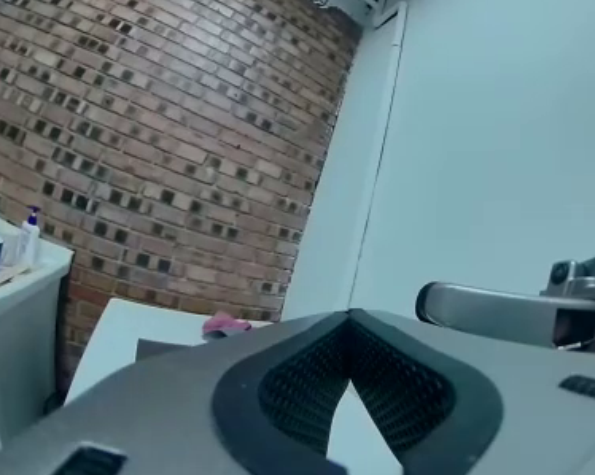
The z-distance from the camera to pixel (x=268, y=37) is 89.1 cm.
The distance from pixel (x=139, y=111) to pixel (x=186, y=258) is 56.2 cm.
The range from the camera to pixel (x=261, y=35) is 87.8 cm.
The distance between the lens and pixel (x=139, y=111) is 74.9 cm.
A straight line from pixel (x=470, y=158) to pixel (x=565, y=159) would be 21.9 cm long.
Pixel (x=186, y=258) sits 89.4 cm from the camera.
